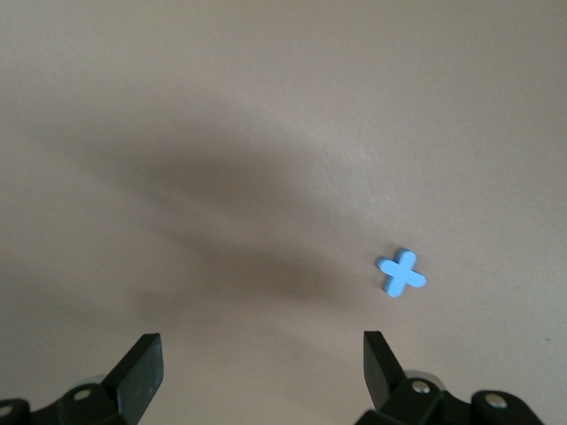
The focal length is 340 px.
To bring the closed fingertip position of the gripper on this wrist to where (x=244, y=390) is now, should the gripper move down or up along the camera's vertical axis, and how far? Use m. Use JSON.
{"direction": "down", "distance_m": 0.055}

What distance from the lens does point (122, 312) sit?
21.1 cm

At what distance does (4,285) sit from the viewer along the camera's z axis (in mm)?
205

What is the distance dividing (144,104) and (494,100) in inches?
8.05

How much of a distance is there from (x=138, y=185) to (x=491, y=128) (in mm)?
212

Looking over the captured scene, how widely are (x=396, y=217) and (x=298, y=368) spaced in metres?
0.12

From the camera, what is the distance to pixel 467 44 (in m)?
0.20

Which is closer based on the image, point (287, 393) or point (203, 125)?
point (203, 125)

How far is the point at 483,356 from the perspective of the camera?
0.735ft

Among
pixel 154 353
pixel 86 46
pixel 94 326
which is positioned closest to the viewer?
pixel 154 353

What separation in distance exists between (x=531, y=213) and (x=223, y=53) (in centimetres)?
20.9

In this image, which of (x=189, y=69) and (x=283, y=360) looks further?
(x=283, y=360)

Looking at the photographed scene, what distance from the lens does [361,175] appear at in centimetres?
20.5

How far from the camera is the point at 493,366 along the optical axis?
0.23 m

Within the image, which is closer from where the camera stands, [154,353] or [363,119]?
[154,353]

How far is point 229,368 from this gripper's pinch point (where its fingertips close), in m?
0.07

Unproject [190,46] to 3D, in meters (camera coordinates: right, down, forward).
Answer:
(-0.053, -0.094, 0.191)

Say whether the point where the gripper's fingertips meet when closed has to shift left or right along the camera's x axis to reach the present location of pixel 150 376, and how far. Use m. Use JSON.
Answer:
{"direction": "left", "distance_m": 0.043}

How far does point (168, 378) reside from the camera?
218mm

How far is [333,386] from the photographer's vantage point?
0.732 ft

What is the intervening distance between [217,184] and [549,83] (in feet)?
0.67

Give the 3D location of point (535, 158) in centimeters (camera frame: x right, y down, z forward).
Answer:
(15.2, -3.4, 20.7)

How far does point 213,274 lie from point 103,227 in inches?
2.81

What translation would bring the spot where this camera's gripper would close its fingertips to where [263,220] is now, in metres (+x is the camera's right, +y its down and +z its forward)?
(-0.002, -0.056, 0.043)

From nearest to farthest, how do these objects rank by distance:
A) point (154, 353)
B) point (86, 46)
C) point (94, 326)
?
point (154, 353), point (86, 46), point (94, 326)

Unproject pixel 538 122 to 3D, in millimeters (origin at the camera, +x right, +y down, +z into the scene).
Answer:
(152, -55, 204)

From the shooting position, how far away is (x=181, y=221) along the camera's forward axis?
8.05 inches
